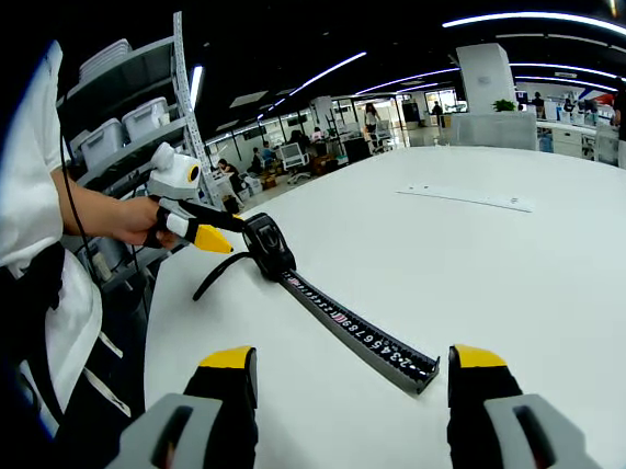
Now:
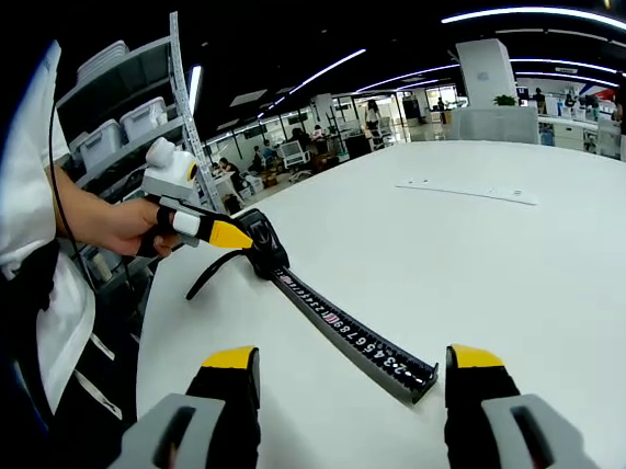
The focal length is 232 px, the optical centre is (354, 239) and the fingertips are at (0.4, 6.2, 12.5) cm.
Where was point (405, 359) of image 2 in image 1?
[409, 354]
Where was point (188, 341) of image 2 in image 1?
[194, 340]
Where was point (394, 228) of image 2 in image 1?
[396, 233]
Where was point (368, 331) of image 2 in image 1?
[375, 329]
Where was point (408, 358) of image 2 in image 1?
[412, 353]
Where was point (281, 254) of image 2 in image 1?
[288, 257]
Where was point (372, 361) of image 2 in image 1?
[379, 356]
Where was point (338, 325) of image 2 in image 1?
[346, 324]
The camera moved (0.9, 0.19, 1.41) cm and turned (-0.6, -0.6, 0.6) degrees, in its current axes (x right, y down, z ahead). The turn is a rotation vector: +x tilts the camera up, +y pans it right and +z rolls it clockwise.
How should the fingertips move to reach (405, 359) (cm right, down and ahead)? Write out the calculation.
In image 1: (409, 354)
Lens distortion: too large to triangulate
Depth by eye ≈ 13.6 cm
Right of the camera ≈ 3.3 cm
Down from the camera ≈ 7.9 cm
Offset = (right, down, depth) − fingertips = (3.3, 7.9, 13.6) − (0.4, 6.2, 12.5) = (2.9, 1.7, 1.1) cm
If I closed now, would that point be between the fingertips? maybe
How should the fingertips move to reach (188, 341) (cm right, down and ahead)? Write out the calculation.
In image 1: (194, 340)
Lens distortion: too large to triangulate
Depth by eye ≈ 20.7 cm
Right of the camera ≈ -20.0 cm
Down from the camera ≈ 12.3 cm
Offset = (right, down, depth) − fingertips = (-20.0, 12.3, 20.7) − (0.4, 6.2, 12.5) = (-20.4, 6.1, 8.2) cm
If I closed now, would that point be between the fingertips? no
